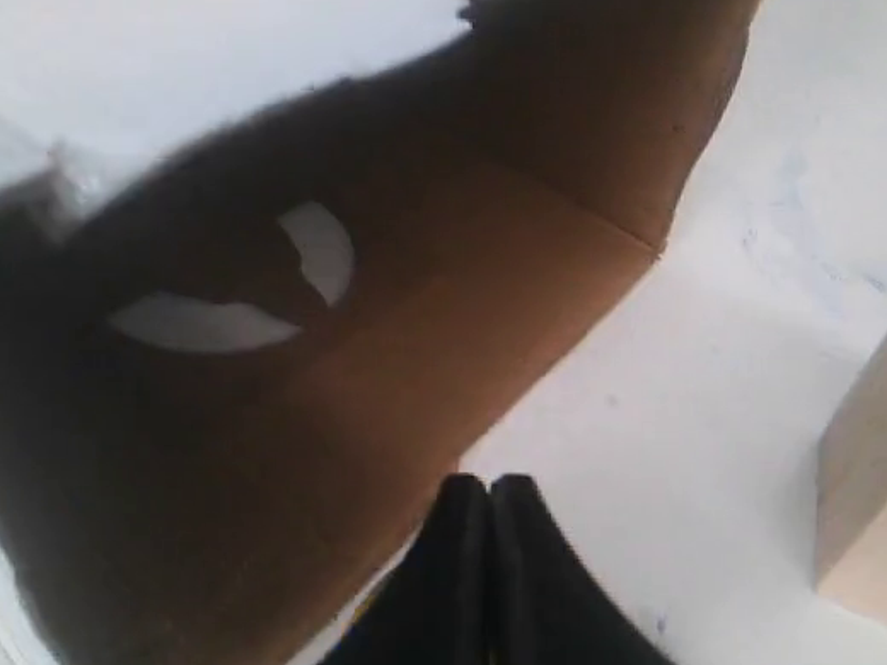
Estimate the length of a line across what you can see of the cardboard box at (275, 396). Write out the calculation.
True size ≈ 22.2 cm
Endpoints: (10, 556), (708, 138)
Size in pixels = √((708 − 10)² + (556 − 138)²) = 814 px
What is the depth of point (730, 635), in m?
0.207
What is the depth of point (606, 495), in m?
0.231
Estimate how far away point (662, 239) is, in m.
0.303
